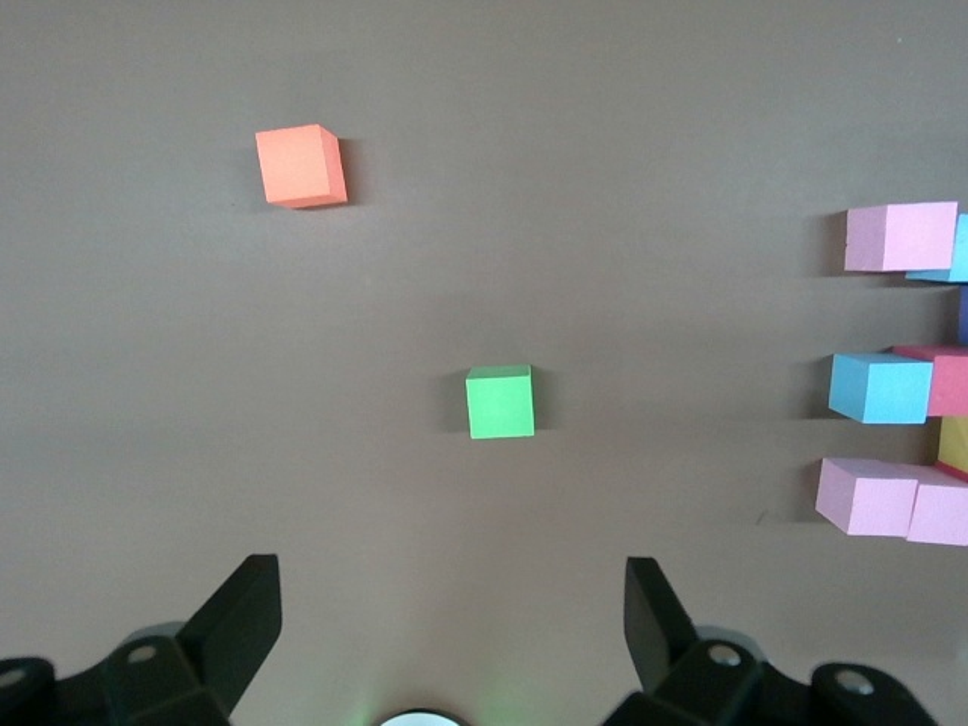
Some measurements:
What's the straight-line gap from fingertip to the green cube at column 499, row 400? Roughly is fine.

16 in

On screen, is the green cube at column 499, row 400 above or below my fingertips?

above

